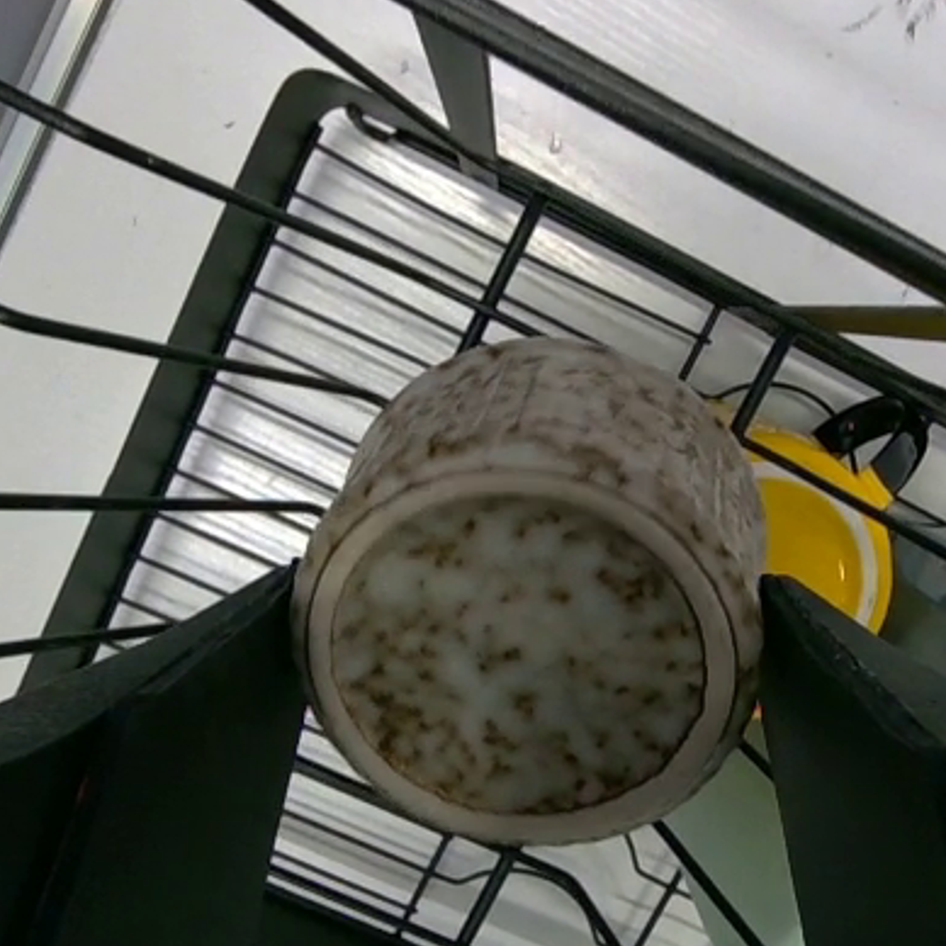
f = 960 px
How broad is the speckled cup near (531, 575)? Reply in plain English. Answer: The true width of the speckled cup near (531, 575) is 0.062 metres.
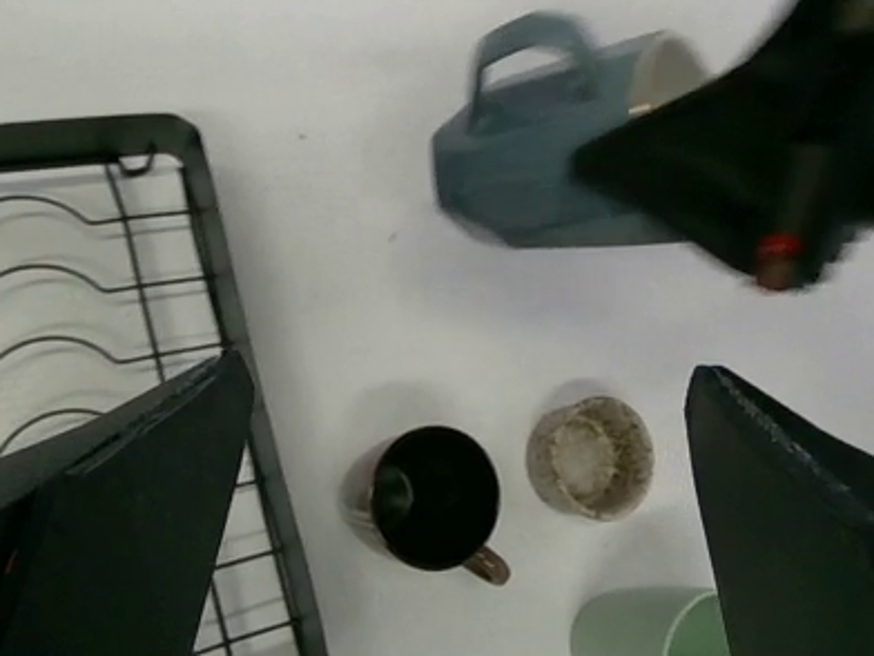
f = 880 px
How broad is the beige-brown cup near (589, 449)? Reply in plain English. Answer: The true width of the beige-brown cup near (589, 449) is 0.077 metres.
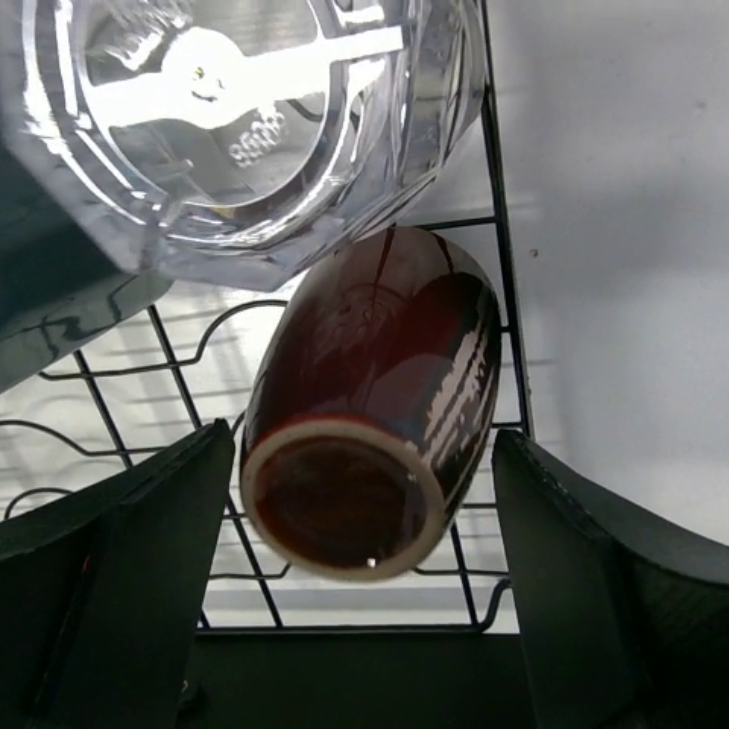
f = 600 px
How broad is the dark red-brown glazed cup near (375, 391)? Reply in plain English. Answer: The true width of the dark red-brown glazed cup near (375, 391) is 0.052 metres.
